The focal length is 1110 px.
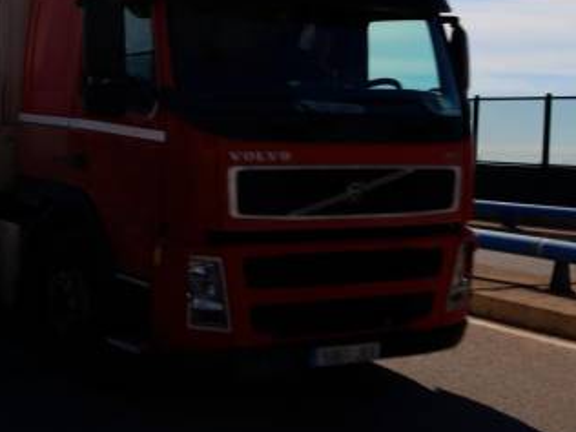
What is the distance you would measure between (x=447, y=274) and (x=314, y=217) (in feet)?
3.46

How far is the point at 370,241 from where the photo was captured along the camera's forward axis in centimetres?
615

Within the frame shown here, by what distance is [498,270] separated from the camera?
471 inches

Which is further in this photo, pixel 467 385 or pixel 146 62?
pixel 467 385

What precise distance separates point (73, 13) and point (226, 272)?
2058 mm

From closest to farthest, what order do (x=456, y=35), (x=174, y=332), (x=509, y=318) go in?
(x=174, y=332) < (x=456, y=35) < (x=509, y=318)

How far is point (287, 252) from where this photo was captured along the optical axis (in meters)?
5.86

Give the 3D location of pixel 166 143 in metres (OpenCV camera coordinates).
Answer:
(-0.63, -0.38, 5.74)

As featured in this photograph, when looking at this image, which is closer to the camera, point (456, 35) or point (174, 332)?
point (174, 332)

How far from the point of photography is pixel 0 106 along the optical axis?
729cm

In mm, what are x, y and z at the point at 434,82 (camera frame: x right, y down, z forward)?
(855, -790, 6663)

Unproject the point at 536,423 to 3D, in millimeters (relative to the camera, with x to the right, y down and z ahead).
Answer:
(1328, 1113, 6363)

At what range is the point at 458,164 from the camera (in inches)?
256

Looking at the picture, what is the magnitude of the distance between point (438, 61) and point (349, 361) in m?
1.91

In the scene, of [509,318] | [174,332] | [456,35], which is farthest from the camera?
[509,318]

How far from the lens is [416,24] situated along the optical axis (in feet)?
22.3

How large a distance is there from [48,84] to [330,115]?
1.99m

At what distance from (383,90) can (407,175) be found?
53cm

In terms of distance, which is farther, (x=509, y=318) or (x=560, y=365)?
(x=509, y=318)

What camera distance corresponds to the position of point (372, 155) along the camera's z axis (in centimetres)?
606

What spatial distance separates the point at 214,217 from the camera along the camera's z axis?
565 centimetres

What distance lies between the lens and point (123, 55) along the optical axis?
6.19m

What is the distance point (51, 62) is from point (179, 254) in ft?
6.10
